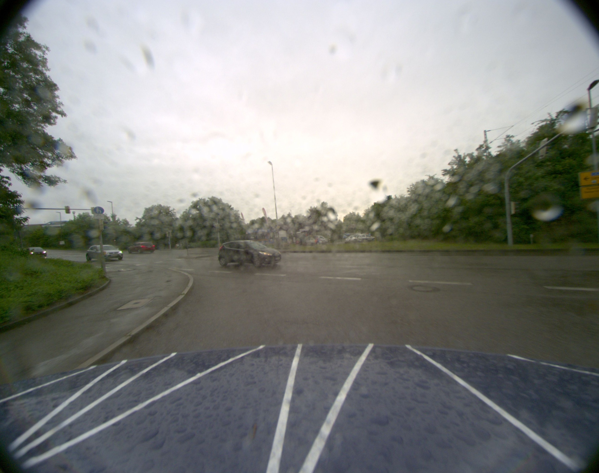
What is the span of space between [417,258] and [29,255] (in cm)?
1987

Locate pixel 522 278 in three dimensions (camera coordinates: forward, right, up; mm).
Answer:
(6946, 7313, -1297)

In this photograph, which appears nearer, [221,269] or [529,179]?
[221,269]

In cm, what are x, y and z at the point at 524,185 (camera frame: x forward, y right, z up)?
(1605, 1705, 408)

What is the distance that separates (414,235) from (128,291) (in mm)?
28511

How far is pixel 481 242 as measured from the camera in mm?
18158

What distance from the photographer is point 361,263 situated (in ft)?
40.3

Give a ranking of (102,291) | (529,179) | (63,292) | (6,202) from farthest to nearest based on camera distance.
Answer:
(529,179), (6,202), (102,291), (63,292)

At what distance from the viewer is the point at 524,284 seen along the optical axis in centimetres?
620

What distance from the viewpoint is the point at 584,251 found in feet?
41.1

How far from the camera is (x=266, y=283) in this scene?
303 inches

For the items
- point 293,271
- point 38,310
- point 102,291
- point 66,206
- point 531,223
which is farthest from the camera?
point 66,206

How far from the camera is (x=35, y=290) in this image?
5450 mm

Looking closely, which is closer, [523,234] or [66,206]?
[523,234]

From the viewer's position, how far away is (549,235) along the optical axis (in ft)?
52.3

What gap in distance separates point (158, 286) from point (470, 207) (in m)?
22.5

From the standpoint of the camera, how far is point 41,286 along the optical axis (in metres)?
5.78

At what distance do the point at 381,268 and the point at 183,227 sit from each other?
57246 millimetres

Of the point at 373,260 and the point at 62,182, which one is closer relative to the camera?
the point at 373,260

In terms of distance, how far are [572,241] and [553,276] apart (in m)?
13.6

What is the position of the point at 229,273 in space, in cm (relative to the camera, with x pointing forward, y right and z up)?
(1033, -352, -171)

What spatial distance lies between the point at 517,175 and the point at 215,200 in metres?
53.9

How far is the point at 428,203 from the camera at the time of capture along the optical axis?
25.0 metres
